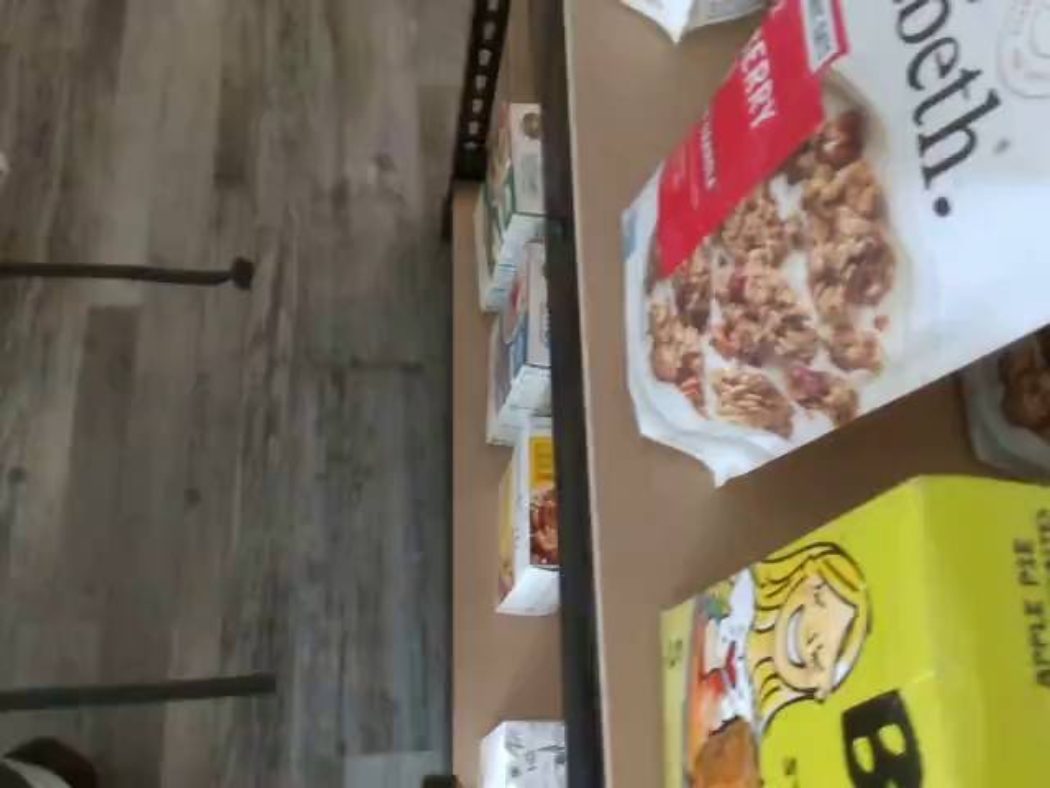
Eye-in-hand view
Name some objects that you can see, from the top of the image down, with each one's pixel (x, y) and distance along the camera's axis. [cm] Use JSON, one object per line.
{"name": "white box", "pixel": [511, 214], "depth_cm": 92.2}
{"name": "white granola bag", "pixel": [857, 217], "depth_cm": 24.9}
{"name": "white box", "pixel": [519, 343], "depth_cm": 90.3}
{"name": "white box", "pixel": [527, 508], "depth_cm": 81.7}
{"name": "yellow snack box", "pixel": [901, 642], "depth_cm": 19.4}

